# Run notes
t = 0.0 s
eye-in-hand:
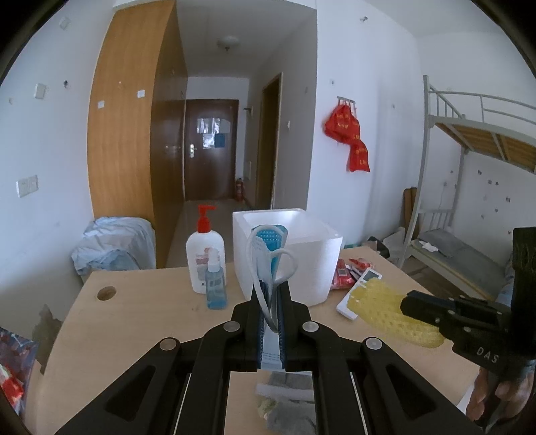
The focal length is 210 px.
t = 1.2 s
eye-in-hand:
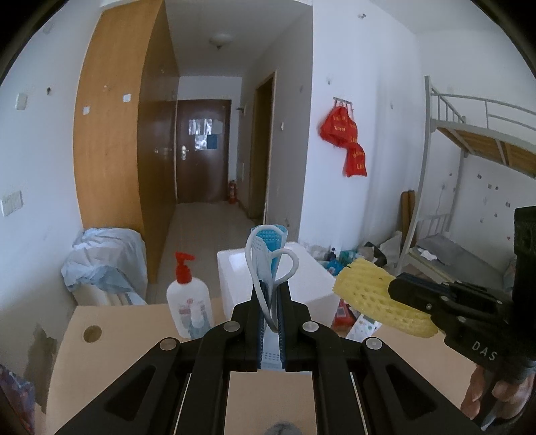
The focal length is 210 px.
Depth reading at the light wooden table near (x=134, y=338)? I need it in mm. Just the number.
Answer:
334
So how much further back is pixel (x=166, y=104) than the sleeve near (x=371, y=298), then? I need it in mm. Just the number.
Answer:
1837
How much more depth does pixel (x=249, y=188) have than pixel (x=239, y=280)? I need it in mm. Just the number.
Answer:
2689
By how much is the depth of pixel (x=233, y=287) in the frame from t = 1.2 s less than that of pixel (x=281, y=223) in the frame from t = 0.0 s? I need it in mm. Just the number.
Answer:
193
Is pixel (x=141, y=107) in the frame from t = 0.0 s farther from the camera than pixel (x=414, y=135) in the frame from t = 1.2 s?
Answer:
No
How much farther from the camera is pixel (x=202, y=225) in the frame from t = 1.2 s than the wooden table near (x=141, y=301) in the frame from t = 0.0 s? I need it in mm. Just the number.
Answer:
2437
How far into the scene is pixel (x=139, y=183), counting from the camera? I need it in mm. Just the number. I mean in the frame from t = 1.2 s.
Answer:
1269
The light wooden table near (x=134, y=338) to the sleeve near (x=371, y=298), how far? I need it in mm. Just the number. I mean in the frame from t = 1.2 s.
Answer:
455
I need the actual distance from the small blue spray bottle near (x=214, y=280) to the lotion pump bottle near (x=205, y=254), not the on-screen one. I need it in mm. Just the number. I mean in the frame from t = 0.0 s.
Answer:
57
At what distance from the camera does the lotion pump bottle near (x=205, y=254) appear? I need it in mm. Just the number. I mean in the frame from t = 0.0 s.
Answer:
393
